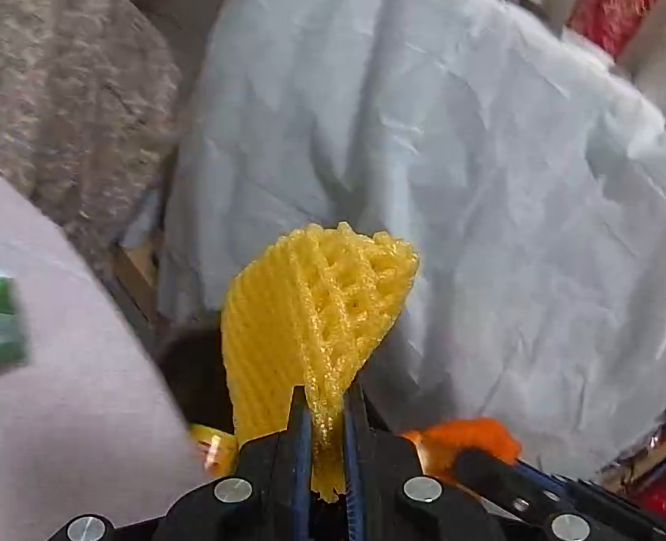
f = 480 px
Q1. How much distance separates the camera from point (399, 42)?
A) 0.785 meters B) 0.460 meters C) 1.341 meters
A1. B) 0.460 meters

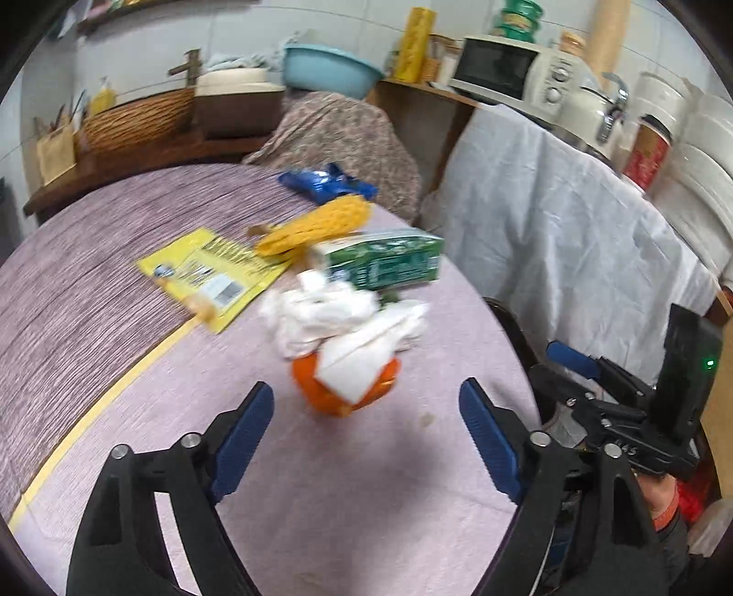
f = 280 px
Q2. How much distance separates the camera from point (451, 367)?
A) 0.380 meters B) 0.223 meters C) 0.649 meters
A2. B) 0.223 meters

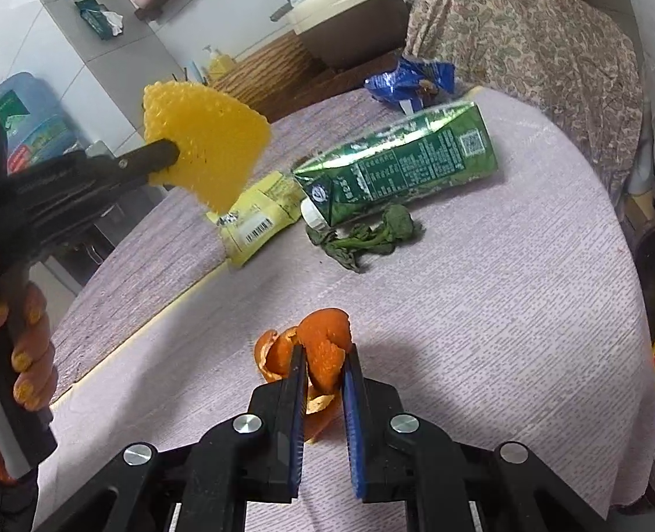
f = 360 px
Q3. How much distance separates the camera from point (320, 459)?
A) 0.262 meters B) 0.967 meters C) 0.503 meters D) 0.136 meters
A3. D) 0.136 meters

